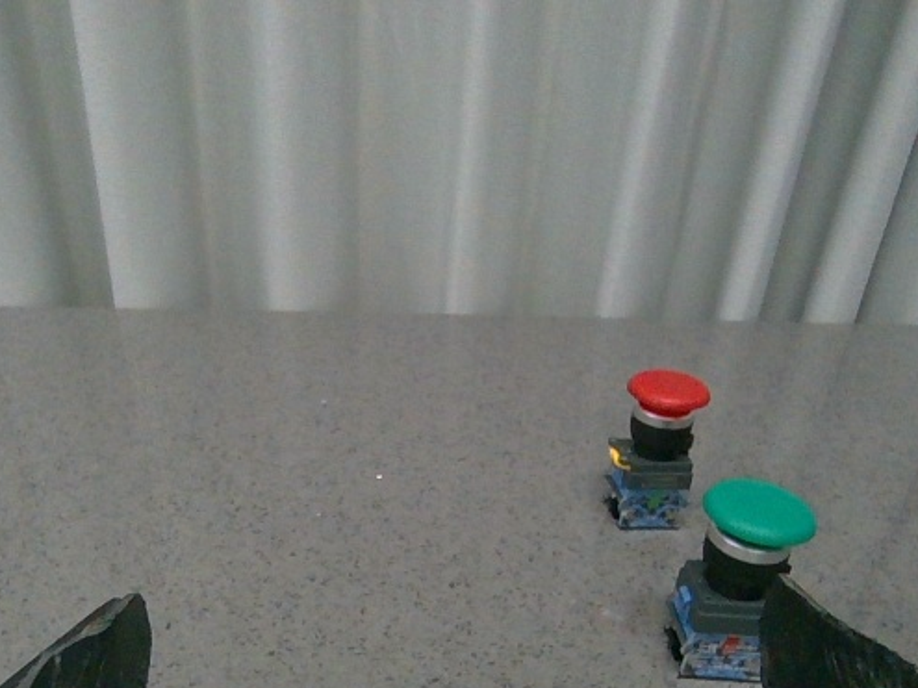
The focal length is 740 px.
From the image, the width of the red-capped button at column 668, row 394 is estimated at 36 millimetres.
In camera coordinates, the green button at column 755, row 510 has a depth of 262 millimetres.
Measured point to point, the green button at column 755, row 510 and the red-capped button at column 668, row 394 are 103 millimetres apart.
